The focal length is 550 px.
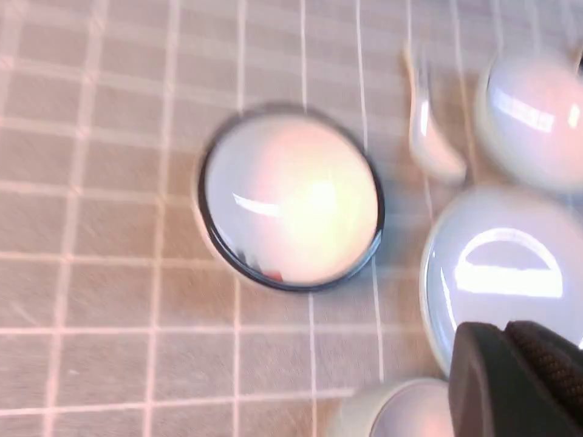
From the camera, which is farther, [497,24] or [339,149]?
[497,24]

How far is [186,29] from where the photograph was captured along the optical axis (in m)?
0.370

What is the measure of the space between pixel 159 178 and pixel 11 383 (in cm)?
13.4

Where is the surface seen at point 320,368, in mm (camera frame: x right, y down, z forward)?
(18, 91, 333)

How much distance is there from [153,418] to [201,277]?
81 mm

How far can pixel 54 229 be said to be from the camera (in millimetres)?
296

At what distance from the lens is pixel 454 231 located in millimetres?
385

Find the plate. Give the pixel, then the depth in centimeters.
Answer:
(520, 267), 41.1 centimeters

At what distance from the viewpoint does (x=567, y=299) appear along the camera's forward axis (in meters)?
0.420

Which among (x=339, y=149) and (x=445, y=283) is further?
(x=445, y=283)

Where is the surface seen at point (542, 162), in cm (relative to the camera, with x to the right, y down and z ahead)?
(20.5, -4.5, 45.4)

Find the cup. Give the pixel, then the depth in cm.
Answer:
(405, 413), 34.7 cm

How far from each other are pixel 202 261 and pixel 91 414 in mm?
100

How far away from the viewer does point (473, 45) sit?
47.8cm

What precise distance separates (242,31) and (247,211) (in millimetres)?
147

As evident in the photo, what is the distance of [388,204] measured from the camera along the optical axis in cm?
38.9

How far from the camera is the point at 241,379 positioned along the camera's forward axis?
31.2 cm

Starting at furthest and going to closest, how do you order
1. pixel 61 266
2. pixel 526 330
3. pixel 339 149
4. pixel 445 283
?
pixel 445 283 → pixel 339 149 → pixel 61 266 → pixel 526 330

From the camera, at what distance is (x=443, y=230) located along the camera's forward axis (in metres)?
0.378
